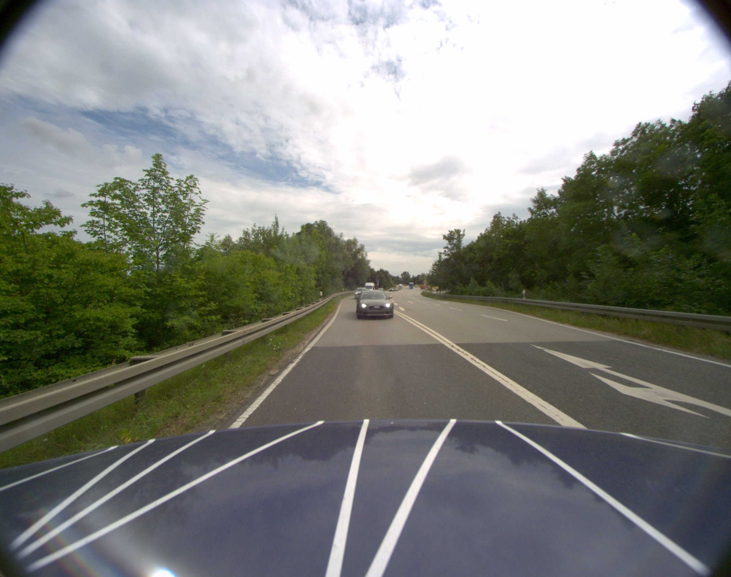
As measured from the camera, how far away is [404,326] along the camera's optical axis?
11.0 m

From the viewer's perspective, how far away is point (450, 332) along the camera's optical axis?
30.0 feet

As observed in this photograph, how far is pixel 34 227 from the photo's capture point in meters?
4.06

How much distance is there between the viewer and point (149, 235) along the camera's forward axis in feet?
20.5

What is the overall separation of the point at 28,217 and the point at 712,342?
1433 centimetres

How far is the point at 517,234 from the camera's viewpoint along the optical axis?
32491 millimetres

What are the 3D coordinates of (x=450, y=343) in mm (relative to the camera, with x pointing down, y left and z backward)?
(1511, -2458, -7522)

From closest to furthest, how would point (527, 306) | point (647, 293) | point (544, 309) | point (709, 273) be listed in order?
point (709, 273)
point (647, 293)
point (544, 309)
point (527, 306)

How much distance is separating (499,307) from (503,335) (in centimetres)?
1254

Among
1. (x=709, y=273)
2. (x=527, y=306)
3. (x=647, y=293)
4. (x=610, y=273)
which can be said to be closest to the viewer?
(x=709, y=273)

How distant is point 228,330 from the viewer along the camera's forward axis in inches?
310

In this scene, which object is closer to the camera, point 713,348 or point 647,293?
point 713,348

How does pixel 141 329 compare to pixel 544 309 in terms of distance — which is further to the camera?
pixel 544 309

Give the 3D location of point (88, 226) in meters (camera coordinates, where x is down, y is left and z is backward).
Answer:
(-1.79, 7.65, -7.04)

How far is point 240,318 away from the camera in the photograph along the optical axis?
988cm

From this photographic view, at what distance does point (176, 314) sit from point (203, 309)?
81 centimetres

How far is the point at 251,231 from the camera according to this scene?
876 inches

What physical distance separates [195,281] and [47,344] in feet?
10.5

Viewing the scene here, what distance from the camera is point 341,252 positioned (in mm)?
49687

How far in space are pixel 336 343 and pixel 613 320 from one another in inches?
395

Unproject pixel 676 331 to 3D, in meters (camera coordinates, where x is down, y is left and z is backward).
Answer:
(1.04, -8.03, -6.65)

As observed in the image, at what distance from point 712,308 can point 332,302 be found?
21.7 m

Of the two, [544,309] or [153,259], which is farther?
[544,309]
